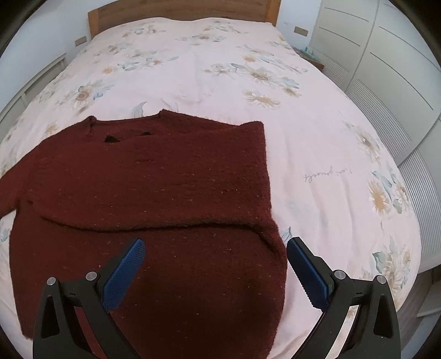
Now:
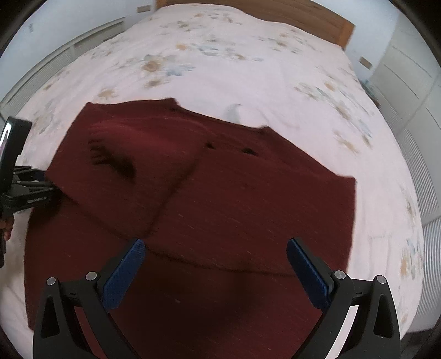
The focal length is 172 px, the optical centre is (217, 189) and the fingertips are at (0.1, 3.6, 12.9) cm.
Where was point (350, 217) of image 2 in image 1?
[259, 157]
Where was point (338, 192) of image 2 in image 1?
[239, 138]
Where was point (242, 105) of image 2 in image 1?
[147, 102]
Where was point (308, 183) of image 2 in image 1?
[201, 140]
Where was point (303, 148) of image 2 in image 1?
[202, 116]
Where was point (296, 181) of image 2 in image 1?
[188, 142]
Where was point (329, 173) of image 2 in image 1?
[229, 126]
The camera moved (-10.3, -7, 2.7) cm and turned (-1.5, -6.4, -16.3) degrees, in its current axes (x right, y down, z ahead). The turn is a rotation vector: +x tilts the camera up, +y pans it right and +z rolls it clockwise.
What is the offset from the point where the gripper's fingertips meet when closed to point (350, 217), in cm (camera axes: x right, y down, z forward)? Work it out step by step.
Match in image 1: (259, 157)
Lens distortion: too large to triangulate
Depth ≈ 20.5 cm
Right of the camera ≈ 20.7 cm
Down from the camera ≈ 4.4 cm
Offset = (right, down, depth) − fingertips = (20.7, 4.4, 20.5) − (0.1, 3.6, 12.9) = (20.6, 0.8, 7.6) cm
Between the fingers? no
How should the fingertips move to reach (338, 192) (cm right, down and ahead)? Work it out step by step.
Match in image 1: (239, 138)
Lens distortion: too large to triangulate
Depth ≈ 22.1 cm
Right of the camera ≈ 19.0 cm
Down from the camera ≈ 0.5 cm
Offset = (right, down, depth) − fingertips = (19.0, 0.5, 22.1) − (0.1, 3.6, 12.9) = (18.9, -3.1, 9.2) cm
Between the fingers? no
